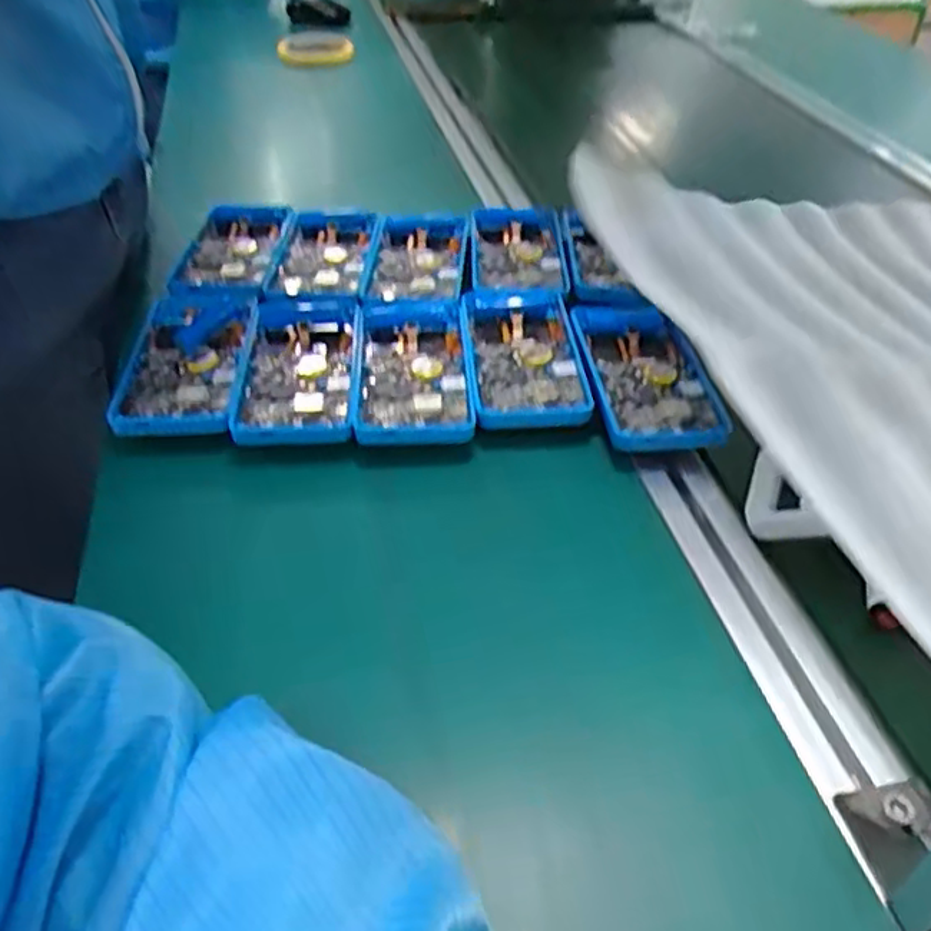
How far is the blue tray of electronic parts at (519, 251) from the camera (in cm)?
63.9
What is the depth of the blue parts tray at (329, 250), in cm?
63.1
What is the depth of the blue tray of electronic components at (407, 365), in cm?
51.3
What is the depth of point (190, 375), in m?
0.515
